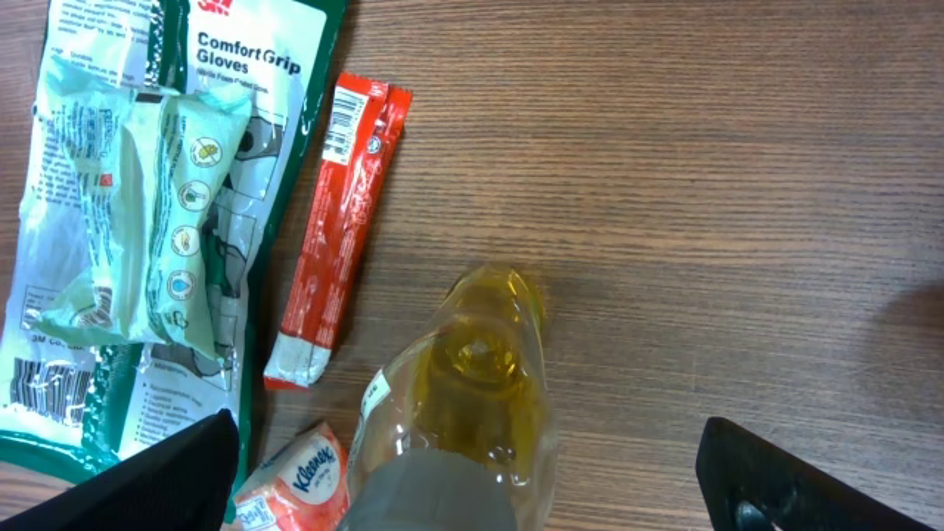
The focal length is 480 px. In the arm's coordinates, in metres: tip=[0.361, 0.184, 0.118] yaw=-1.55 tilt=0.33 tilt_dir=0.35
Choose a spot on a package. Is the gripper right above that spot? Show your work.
Package: pixel (372, 103)
Spot straight below the gripper: (499, 307)
Offset right in the image ≈ -0.056 m
Offset up in the image ≈ 0.091 m
Image right, in the arm's axes = (cos(yaw), sin(yaw)) = (cos(-1.55), sin(-1.55)) = (0.021, -1.000)
Image up, in the arm's axes = (-sin(yaw), cos(yaw)) = (1.000, 0.021)
Move = offset right × image right + offset up × image up = -0.056 × (0.021, -1.000) + 0.091 × (1.000, 0.021) = (0.090, 0.058) m
New position = tip + move = (0.361, 0.184) + (0.090, 0.058) = (0.451, 0.242) m
Distance to move = √(0.090² + 0.058²) = 0.107 m
Lined up (within 0.02 m)? 0.107 ≥ 0.02, so no
